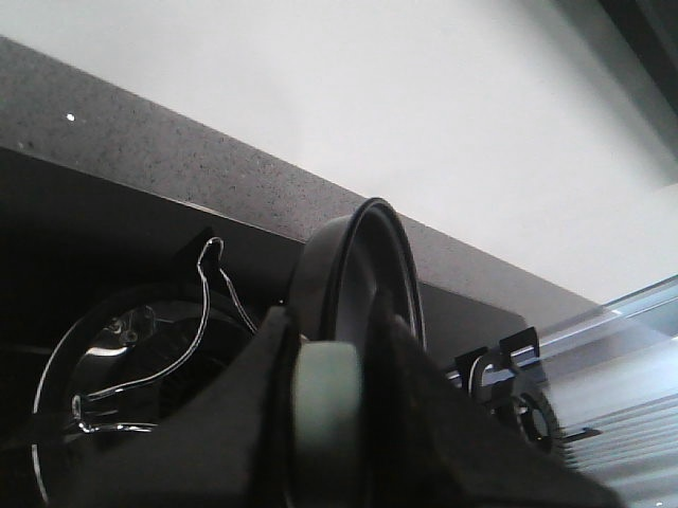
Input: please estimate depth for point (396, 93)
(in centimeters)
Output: Looking through the camera, point (396, 93) is about 48.7 centimetres away.
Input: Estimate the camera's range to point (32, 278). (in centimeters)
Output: Relative to the camera, point (32, 278) sits at a depth of 30.8 centimetres.
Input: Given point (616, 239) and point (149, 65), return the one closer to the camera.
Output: Between point (616, 239) and point (149, 65), the one closer to the camera is point (149, 65).
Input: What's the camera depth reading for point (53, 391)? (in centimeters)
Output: From the viewpoint of this photo, point (53, 391) is 27.1 centimetres away.
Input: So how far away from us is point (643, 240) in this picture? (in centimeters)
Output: The distance between the lens and point (643, 240) is 87.9 centimetres.
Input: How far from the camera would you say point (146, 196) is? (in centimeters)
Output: From the viewpoint of this photo, point (146, 196) is 39.6 centimetres away.
